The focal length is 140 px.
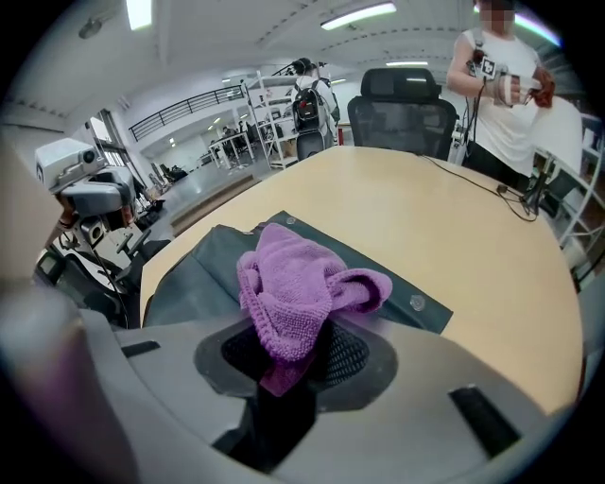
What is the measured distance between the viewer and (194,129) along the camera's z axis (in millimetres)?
3418

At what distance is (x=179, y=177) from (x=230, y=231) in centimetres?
585.2

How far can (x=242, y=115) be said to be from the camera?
371.8 centimetres

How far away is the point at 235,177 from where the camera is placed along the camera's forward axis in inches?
115.24

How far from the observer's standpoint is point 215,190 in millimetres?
2656

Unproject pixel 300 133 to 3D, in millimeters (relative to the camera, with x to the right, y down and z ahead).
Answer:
(-4, -1042, 1207)

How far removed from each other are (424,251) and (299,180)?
0.38 metres

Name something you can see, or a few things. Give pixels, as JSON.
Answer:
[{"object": "backpack", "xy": [188, 275]}]

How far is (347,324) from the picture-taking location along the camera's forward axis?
7.0cm

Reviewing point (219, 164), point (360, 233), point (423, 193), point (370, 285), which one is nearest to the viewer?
point (370, 285)

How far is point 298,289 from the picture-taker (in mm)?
93

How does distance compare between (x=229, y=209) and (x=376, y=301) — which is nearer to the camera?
(x=376, y=301)

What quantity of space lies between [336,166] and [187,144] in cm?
583.6

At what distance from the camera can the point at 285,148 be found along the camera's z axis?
2.94 m

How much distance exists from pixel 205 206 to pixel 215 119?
151.46 inches

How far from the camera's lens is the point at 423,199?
24.8cm

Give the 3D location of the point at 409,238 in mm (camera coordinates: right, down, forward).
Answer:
(170, -3, 192)

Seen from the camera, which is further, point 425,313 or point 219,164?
point 219,164
